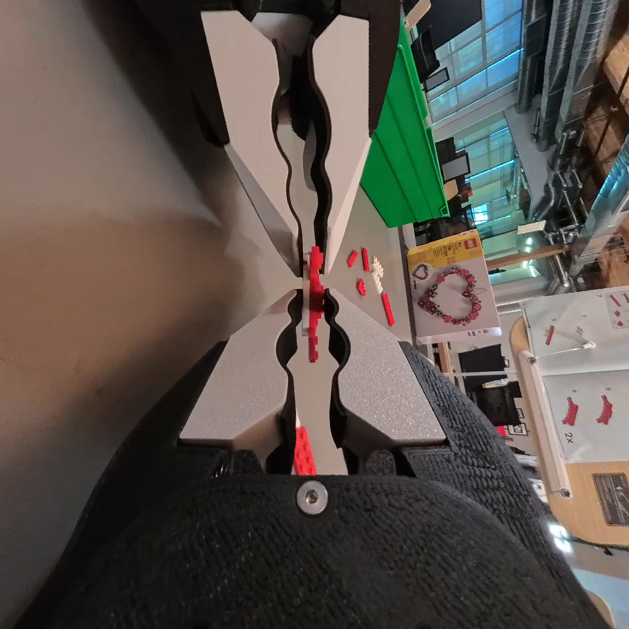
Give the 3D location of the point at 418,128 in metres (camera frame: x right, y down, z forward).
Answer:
(0.122, -0.217, 0.307)

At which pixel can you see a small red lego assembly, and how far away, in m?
(314, 299), 0.133 m

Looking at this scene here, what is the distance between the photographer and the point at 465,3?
423.8cm

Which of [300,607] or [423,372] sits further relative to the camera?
[423,372]

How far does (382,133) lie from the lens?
31.7 cm

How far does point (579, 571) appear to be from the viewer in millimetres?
4063

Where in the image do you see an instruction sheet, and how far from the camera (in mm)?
(578, 374), 401 mm

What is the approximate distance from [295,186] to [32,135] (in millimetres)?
177

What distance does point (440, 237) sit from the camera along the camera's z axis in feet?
13.15

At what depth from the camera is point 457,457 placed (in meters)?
0.06

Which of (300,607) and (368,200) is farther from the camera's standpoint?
(368,200)

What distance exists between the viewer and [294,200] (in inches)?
9.14

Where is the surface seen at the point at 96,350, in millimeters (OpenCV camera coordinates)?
(-79, 13, 95)

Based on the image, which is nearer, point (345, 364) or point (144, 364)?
point (345, 364)

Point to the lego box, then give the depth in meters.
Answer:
(452, 292), 0.509 meters

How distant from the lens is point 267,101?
4.14 inches

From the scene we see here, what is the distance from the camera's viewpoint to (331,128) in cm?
11.2

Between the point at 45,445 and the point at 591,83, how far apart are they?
7.10 metres

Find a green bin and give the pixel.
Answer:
(398, 153)

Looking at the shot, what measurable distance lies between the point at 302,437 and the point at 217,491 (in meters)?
0.13

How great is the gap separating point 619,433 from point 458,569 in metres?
0.55
